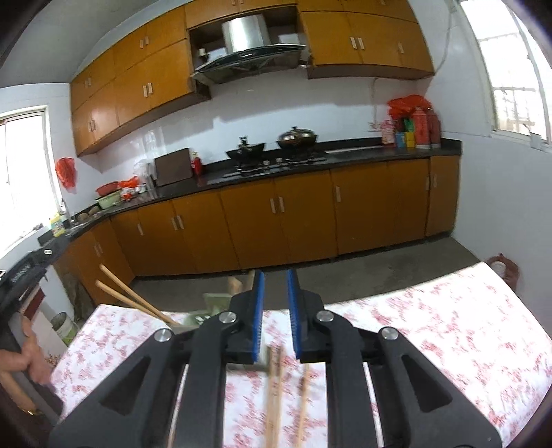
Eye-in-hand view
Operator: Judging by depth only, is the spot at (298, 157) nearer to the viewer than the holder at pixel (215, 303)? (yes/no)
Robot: No
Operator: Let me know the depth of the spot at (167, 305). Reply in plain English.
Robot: 1.44 m from the camera.
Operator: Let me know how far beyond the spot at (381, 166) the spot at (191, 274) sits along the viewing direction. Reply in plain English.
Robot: 0.51 m behind.
